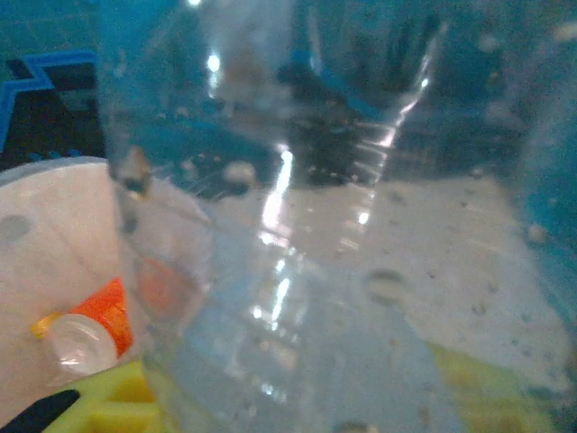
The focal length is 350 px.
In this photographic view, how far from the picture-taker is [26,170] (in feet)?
1.034

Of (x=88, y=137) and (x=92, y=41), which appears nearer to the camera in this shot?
(x=92, y=41)

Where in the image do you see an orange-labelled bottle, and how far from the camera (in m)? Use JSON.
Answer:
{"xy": [95, 329], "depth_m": 0.271}

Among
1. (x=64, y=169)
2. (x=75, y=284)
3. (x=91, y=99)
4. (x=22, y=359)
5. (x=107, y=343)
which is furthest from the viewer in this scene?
(x=91, y=99)

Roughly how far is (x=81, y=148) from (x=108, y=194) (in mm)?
332

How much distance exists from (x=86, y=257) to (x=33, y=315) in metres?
0.080

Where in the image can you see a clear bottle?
(297, 299)

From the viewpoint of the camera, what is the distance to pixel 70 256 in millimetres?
378

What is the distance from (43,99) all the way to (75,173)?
305 mm

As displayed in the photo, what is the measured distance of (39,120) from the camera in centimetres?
55.5

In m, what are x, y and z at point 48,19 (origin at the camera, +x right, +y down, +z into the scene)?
(-0.304, -0.252, 0.439)

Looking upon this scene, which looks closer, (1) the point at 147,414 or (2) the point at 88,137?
(1) the point at 147,414

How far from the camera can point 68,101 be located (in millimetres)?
530

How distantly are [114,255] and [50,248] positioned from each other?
0.206 feet

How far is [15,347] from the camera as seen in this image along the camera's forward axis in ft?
1.172

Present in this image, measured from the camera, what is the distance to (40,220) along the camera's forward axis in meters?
0.339

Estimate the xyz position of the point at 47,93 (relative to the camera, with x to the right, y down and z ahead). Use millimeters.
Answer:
(-360, -188, 519)

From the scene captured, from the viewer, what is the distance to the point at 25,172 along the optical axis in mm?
314

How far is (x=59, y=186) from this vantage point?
32.6cm
